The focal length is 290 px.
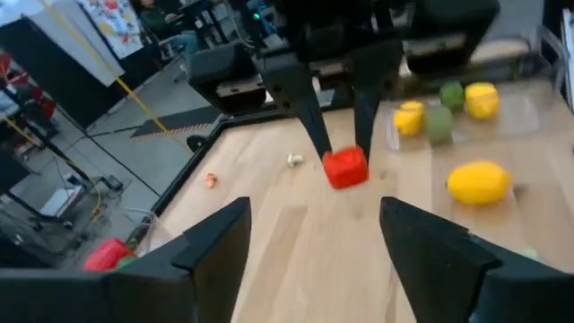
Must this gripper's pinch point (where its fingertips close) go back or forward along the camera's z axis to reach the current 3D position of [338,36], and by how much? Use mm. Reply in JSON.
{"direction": "forward", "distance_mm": 71}

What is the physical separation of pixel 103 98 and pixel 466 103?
17.851 feet

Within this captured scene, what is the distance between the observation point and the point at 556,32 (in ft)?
1.43

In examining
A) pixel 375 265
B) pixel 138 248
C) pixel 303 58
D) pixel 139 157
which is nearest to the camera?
pixel 303 58

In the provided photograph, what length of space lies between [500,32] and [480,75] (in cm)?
12.2

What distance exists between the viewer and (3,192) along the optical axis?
2403mm

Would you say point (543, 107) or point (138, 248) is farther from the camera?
point (138, 248)

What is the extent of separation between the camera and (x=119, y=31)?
16.919 feet

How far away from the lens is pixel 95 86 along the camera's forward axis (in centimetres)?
458.3

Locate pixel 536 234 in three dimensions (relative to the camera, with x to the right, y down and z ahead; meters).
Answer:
(0.277, 0.079, 0.322)

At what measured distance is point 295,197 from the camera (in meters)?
0.52

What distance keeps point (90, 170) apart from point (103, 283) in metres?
4.11

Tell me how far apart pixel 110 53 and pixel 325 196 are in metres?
5.82

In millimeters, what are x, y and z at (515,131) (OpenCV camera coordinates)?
(348, -51, 444)

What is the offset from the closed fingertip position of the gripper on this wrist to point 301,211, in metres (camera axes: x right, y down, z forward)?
(0.011, 0.059, 0.379)

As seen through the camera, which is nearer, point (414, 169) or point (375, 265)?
point (375, 265)

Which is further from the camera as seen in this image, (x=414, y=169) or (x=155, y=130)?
(x=155, y=130)

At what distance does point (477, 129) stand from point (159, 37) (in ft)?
16.58

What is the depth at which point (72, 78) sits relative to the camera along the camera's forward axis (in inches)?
168.10

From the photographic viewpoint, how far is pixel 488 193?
13.72 inches

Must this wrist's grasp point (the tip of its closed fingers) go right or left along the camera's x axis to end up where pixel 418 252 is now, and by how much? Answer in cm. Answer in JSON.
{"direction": "right", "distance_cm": 2.6}

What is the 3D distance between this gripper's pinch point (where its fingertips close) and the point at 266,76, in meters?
0.10

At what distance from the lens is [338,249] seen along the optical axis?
1.328 feet

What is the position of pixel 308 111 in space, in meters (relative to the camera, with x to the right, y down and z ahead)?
(0.012, -0.033, 0.181)

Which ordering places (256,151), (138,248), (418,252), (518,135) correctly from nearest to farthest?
(418,252)
(518,135)
(138,248)
(256,151)

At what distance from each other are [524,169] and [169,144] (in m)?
3.24

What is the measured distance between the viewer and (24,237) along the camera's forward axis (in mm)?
2186
